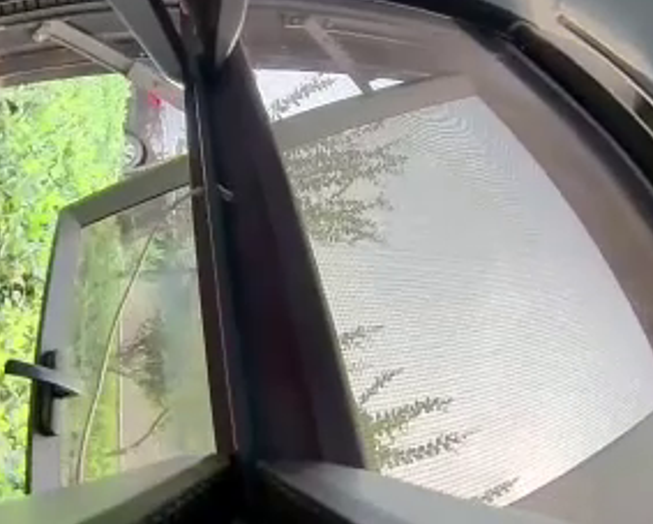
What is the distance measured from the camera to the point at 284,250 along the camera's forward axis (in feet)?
0.438

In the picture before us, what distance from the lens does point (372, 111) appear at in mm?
546

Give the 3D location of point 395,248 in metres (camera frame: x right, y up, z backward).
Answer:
(0.088, 0.018, -0.449)

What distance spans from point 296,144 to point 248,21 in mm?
200

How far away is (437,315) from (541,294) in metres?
0.130

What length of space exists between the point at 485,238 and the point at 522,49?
1.062ft

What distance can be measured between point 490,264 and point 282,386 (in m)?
0.380

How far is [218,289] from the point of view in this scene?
124mm

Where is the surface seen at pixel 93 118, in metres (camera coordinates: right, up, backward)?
(-0.784, 0.522, -0.996)

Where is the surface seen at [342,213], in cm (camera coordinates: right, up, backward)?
(2.3, 6.6, -47.9)

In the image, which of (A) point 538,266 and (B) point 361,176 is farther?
(B) point 361,176

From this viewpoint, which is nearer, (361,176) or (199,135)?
(199,135)

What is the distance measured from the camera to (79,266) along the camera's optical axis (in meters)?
0.491

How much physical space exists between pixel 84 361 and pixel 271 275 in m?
0.444

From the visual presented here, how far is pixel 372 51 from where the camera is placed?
19.09 inches

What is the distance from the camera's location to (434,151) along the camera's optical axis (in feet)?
1.694

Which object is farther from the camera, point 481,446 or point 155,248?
point 155,248

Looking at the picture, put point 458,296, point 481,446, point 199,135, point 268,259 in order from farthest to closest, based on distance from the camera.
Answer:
1. point 458,296
2. point 481,446
3. point 199,135
4. point 268,259

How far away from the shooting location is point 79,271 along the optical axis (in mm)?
487

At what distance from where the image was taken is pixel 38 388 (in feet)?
1.120

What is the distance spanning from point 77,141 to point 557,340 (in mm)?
1130

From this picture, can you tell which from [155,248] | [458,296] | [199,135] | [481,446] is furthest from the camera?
[155,248]

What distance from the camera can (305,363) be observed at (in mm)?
118
